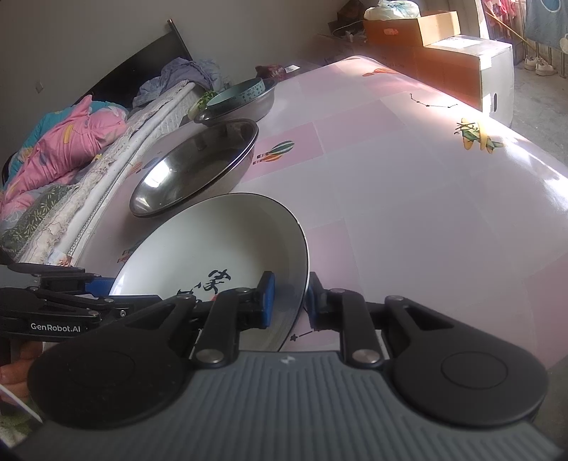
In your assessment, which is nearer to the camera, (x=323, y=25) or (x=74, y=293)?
(x=74, y=293)

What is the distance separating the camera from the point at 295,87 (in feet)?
1.68

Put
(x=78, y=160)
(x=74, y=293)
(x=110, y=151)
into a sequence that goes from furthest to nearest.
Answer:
1. (x=78, y=160)
2. (x=110, y=151)
3. (x=74, y=293)

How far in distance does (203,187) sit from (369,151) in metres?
0.17

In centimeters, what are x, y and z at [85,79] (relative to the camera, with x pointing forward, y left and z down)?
(154.1, 172.1, -117.2)

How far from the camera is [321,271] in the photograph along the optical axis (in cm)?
18.1

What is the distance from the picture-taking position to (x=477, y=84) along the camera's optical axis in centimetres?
63.6

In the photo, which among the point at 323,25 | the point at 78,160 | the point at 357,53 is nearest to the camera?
the point at 78,160

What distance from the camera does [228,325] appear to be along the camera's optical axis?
71 mm

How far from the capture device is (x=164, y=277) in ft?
0.64

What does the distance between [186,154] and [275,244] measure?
0.939 feet

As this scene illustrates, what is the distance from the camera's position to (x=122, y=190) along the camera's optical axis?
1.600ft

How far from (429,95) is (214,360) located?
0.38m

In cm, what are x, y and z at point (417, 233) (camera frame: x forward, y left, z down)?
(17.0, -9.1, 1.2)

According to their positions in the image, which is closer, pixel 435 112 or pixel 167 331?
pixel 167 331

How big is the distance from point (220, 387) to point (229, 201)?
16.9cm

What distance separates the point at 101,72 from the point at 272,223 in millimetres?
2373

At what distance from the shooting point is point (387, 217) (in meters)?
0.19

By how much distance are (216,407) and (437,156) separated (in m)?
0.25

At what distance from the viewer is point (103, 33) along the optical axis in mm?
1338

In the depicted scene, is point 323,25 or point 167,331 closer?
point 167,331

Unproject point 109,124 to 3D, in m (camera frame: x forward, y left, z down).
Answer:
(0.868, 0.735, -0.380)

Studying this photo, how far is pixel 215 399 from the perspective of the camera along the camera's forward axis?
0.04 metres
